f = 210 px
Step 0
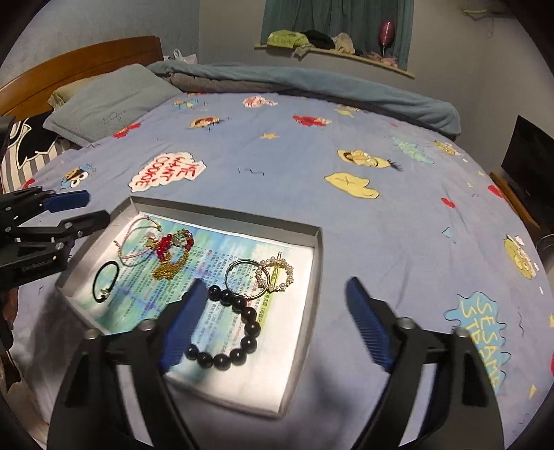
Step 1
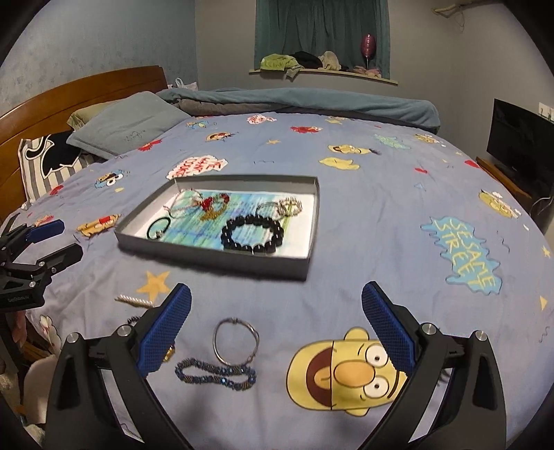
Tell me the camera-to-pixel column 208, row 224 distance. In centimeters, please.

Approximately 32.0 centimeters

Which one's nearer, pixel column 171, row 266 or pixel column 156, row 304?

Pixel column 156, row 304

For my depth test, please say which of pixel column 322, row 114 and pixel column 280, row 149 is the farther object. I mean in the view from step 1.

Pixel column 322, row 114

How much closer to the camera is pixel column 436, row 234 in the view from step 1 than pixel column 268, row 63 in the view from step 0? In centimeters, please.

145.0 centimeters

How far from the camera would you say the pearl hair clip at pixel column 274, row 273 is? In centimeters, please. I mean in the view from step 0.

Approximately 22.8 centimeters

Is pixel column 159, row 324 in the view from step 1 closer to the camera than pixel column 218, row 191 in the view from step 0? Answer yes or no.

Yes

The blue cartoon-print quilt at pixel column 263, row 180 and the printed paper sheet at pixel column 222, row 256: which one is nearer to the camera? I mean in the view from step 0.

The printed paper sheet

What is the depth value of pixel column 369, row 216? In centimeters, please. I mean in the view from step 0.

Approximately 30.1 centimeters

